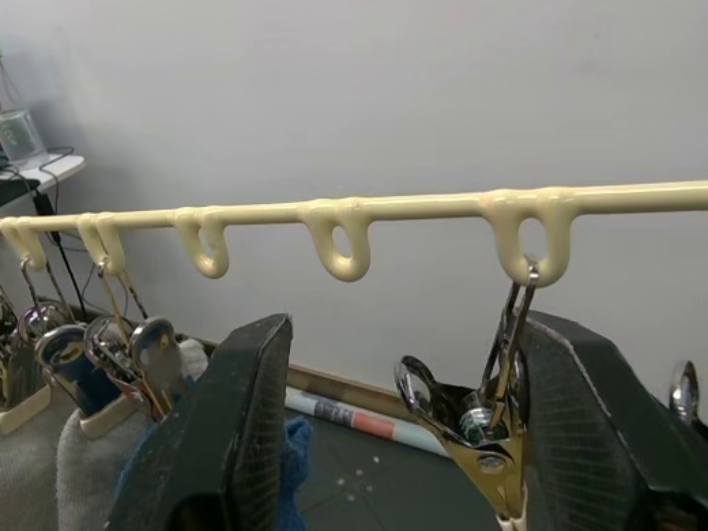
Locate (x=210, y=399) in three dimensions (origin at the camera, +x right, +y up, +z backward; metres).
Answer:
(-0.019, -0.018, -0.072)

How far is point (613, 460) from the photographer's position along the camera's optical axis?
2.55 inches

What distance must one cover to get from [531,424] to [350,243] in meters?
0.05

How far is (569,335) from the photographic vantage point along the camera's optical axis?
0.269ft

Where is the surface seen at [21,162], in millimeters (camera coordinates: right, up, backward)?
(-666, 205, -1055)

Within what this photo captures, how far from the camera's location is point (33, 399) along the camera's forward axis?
0.19m

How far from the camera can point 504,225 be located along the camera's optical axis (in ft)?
0.32

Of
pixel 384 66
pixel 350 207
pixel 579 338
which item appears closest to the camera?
pixel 579 338

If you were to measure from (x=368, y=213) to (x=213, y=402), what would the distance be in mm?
49

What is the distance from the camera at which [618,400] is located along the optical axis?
0.07m

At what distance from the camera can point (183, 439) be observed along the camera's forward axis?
0.215 ft

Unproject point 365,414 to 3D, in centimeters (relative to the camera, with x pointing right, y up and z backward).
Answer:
(2.4, -31.3, -111.8)

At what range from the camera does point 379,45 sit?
0.81 metres

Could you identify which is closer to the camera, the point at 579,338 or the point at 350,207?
the point at 579,338

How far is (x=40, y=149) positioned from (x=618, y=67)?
105.8 centimetres

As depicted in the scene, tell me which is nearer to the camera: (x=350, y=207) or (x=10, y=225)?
(x=350, y=207)

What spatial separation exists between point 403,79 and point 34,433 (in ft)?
2.45

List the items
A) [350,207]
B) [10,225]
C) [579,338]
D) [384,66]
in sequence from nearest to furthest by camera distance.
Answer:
1. [579,338]
2. [350,207]
3. [10,225]
4. [384,66]

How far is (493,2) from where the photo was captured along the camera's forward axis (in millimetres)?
728

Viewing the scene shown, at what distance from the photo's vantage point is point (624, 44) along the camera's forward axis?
0.69m
